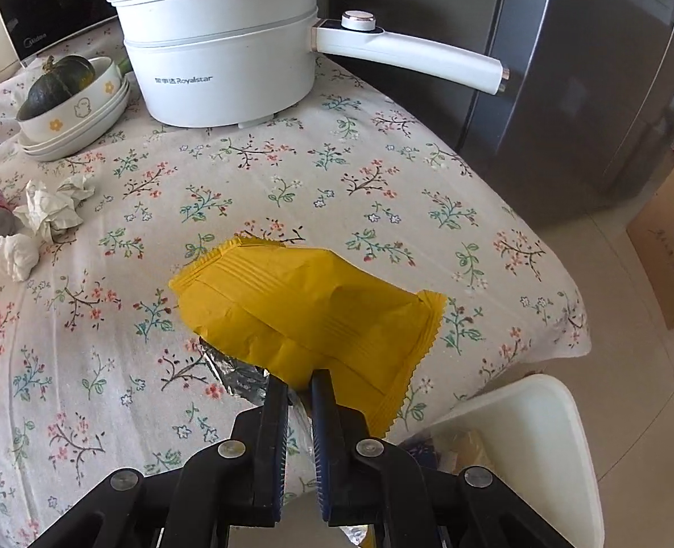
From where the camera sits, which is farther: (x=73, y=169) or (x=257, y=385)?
(x=73, y=169)

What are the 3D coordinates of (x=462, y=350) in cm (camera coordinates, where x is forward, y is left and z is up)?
(22.7, -8.8, -5.2)

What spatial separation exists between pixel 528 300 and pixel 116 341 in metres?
0.318

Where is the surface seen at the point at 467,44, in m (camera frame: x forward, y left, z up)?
(0.375, -0.184, 0.308)

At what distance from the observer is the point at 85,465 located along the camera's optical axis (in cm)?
16.3

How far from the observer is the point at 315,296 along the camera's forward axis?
0.348 ft

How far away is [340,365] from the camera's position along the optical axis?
11.6 centimetres

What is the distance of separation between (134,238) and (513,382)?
358 millimetres

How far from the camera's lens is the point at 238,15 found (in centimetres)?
23.8

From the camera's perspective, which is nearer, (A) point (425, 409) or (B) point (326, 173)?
(A) point (425, 409)

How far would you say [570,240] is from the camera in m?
0.716

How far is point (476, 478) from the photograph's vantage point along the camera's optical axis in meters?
0.066

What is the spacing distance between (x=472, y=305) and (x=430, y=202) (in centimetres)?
10.5

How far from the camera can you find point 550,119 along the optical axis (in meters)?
0.387

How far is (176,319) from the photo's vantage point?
0.751 feet

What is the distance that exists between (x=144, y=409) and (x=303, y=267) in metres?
0.167

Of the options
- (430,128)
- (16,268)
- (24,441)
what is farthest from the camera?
(430,128)

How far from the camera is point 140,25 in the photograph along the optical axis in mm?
230

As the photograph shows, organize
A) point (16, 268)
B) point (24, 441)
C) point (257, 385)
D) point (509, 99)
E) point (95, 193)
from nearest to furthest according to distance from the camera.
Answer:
point (257, 385) < point (24, 441) < point (16, 268) < point (95, 193) < point (509, 99)

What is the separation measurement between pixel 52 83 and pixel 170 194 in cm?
23.7

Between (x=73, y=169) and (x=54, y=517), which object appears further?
(x=73, y=169)

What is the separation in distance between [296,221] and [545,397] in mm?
281

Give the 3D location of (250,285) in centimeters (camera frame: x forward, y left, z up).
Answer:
(10.5, 2.6, -0.4)
